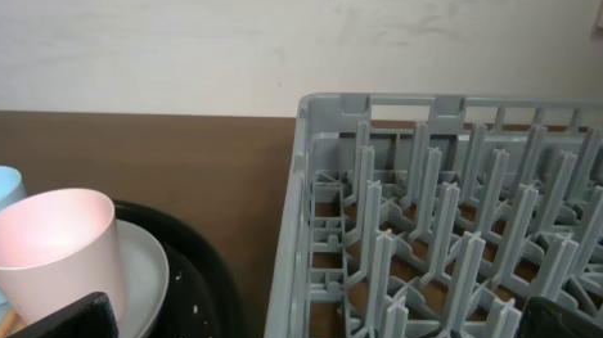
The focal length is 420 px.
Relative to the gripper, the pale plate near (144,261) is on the left.
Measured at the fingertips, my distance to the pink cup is 26.2 cm.
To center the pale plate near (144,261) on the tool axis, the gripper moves 13.7 cm left and 14.2 cm down.
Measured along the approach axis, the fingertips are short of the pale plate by 20.2 cm.
